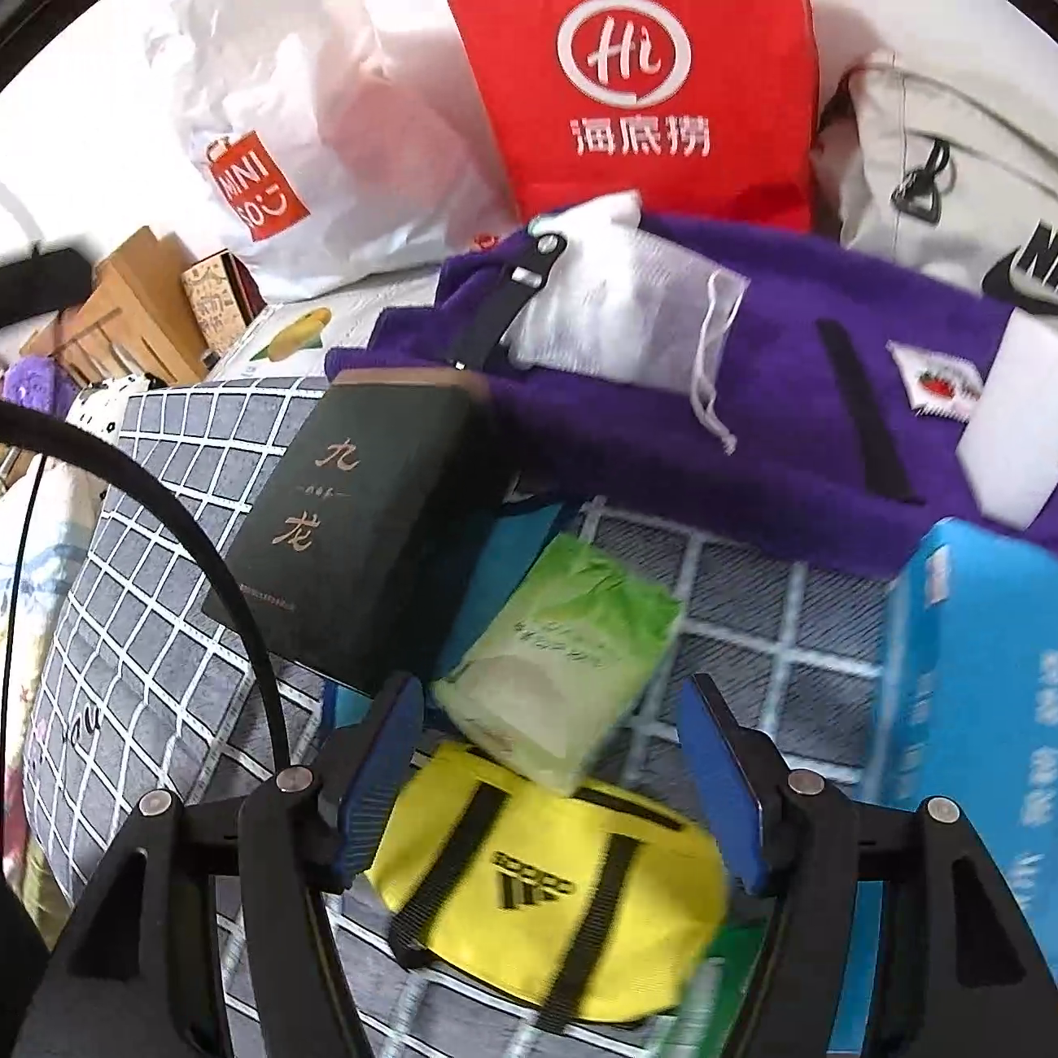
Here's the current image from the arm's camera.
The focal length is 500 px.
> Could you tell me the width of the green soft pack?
2.1 in.
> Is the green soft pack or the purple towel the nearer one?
The green soft pack.
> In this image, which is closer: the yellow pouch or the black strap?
The yellow pouch.
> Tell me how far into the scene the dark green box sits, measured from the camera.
6.0 in.
